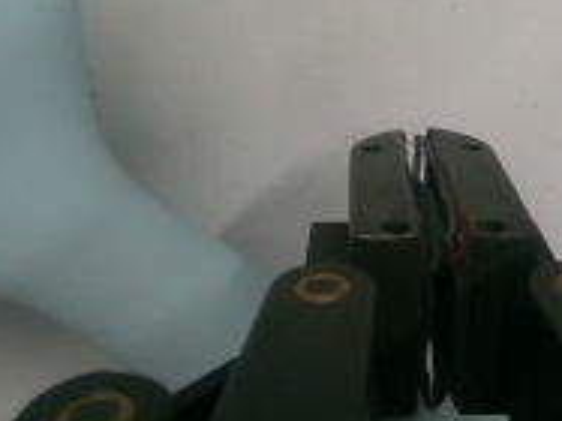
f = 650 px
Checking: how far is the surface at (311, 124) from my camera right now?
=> 0.121 meters
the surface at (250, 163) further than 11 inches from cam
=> no
